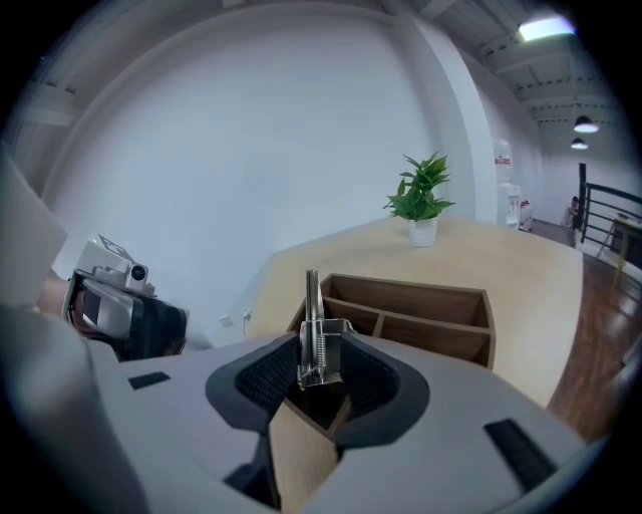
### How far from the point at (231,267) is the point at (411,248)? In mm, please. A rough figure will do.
around 942 millimetres

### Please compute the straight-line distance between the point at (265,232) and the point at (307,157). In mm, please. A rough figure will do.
around 483 millimetres

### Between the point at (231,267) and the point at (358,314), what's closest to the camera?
the point at (358,314)

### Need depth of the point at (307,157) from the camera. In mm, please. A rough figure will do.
around 737 millimetres

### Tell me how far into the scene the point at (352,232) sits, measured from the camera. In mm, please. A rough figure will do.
around 798 millimetres

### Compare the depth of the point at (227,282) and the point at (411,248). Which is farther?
the point at (227,282)

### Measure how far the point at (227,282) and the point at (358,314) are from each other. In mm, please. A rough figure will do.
around 978 millimetres

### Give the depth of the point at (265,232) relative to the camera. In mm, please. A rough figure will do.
around 834 millimetres

